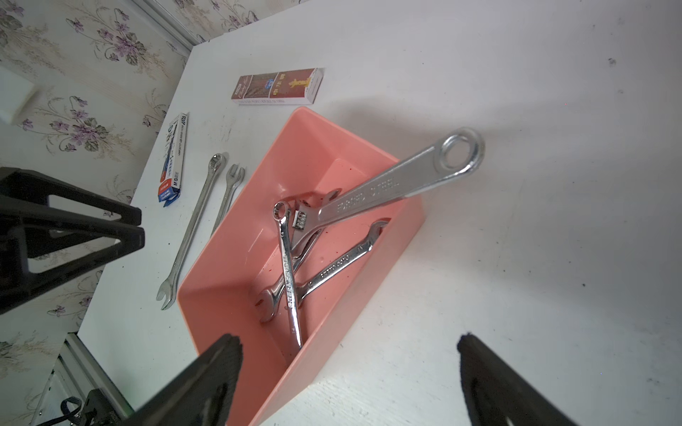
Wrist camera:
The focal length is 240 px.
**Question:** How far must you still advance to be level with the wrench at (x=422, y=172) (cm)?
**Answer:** Roughly 8 centimetres.

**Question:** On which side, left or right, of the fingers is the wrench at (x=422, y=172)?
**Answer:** Right.

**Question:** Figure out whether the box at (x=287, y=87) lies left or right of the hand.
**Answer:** Left.

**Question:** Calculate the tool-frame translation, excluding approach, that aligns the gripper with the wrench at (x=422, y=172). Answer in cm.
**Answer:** 5 centimetres right / 4 centimetres up.

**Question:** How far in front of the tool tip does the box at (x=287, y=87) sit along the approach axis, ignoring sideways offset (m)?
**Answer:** Roughly 0.36 metres.

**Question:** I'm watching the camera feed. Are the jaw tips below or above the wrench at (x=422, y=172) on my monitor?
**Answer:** Below.

